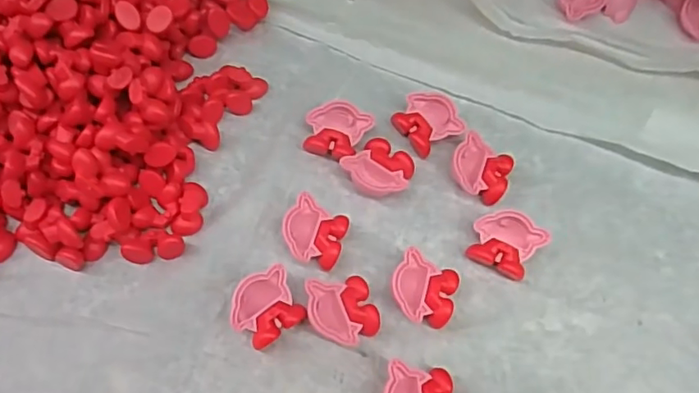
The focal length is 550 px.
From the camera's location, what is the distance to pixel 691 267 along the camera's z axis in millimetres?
318

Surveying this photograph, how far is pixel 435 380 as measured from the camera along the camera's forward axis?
26.4 centimetres

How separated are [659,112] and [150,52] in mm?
302

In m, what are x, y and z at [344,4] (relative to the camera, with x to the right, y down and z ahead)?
(-0.004, -0.123, 0.367)

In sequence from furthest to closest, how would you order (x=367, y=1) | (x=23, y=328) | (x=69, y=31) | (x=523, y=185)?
1. (x=367, y=1)
2. (x=523, y=185)
3. (x=69, y=31)
4. (x=23, y=328)

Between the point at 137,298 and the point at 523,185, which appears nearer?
the point at 137,298

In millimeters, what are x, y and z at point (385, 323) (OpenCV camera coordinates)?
(18, 67, 289)

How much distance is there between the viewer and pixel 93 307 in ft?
0.913

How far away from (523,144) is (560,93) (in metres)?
0.040

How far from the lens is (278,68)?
35.7cm

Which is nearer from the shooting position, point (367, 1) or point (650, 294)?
point (650, 294)

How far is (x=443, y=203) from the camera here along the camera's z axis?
32.3 cm

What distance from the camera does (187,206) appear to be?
29.5 cm

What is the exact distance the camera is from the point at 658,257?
320 mm

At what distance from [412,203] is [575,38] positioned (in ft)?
0.483

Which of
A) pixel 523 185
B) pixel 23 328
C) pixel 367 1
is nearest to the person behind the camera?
pixel 23 328

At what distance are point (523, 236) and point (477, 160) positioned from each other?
52mm

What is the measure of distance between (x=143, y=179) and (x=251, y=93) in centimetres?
8.6

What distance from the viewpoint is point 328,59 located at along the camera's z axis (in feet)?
1.186

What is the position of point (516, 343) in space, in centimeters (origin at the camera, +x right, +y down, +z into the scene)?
(8.7, 7.7, 28.9)

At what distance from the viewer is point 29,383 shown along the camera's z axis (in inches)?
10.08

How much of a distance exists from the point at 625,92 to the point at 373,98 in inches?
5.97

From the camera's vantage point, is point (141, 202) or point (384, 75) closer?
point (141, 202)
